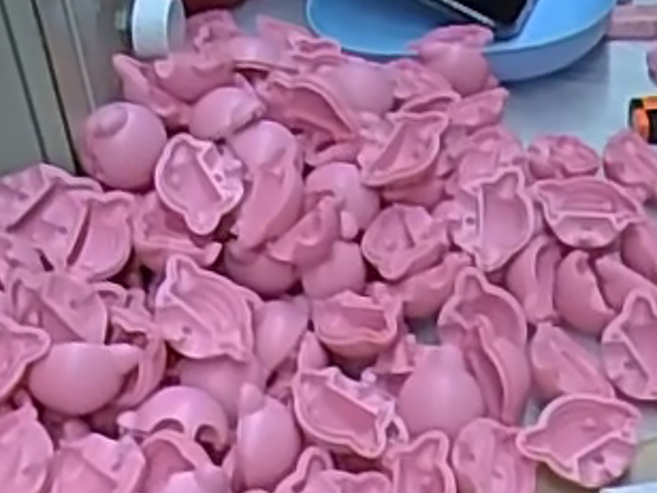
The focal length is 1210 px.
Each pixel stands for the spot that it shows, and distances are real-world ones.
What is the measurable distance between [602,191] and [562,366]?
69mm

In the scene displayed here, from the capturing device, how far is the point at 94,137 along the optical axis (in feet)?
1.311

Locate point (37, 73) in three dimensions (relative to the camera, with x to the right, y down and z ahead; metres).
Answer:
(-0.095, -0.057, 0.398)

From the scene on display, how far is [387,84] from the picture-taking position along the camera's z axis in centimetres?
46.8

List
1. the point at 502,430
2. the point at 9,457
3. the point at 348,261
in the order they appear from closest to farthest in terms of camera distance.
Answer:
the point at 9,457 → the point at 502,430 → the point at 348,261

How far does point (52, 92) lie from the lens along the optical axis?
401 mm

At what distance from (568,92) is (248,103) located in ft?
0.561

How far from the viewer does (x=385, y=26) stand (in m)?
0.571

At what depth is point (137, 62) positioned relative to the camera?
1.428ft

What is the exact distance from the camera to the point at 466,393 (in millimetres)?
378

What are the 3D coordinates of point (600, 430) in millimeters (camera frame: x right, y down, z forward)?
(84, 57, 375)

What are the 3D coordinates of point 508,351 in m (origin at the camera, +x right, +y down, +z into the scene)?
(0.057, 0.033, 0.382)

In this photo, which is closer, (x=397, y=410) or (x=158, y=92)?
(x=397, y=410)

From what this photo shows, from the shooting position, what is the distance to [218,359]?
36.9cm

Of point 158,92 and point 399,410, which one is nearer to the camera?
point 399,410

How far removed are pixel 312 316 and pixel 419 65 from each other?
133 mm

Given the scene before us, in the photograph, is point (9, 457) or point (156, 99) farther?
point (156, 99)

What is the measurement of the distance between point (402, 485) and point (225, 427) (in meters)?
0.055

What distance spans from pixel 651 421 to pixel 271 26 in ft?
0.827

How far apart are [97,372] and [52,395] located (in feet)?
0.048

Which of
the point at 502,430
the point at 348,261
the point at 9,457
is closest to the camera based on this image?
the point at 9,457

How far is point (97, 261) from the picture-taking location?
395 millimetres

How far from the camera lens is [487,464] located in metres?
0.364
